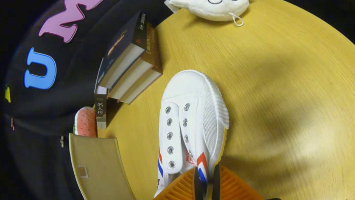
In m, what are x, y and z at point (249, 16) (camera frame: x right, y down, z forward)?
(0.134, -0.213, 0.214)

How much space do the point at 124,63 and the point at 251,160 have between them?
321 mm

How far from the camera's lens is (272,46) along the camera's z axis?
0.173 meters

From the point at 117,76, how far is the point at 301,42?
386 mm

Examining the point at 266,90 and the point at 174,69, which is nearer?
the point at 266,90

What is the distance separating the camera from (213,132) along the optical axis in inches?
5.14

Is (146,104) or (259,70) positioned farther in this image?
(146,104)

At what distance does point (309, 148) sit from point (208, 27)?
1.118 feet

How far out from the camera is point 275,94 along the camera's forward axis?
15.8cm

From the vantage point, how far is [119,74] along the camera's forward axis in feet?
1.036

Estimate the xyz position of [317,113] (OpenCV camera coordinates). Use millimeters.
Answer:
(176, 13, 109)

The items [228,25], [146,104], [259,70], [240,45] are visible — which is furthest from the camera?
[146,104]

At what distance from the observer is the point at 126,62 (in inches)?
11.38

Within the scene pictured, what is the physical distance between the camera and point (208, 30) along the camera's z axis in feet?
0.932

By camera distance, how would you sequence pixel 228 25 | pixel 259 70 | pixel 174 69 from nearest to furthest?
pixel 259 70 < pixel 228 25 < pixel 174 69

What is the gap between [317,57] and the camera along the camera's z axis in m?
0.117

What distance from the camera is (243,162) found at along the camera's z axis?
16.5 cm

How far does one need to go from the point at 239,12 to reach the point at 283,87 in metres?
0.196

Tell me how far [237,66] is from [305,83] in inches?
4.49

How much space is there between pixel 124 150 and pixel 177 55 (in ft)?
1.161

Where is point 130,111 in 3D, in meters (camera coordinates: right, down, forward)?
(-0.144, 0.036, 0.407)

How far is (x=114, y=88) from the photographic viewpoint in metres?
0.343

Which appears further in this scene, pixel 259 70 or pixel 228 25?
pixel 228 25
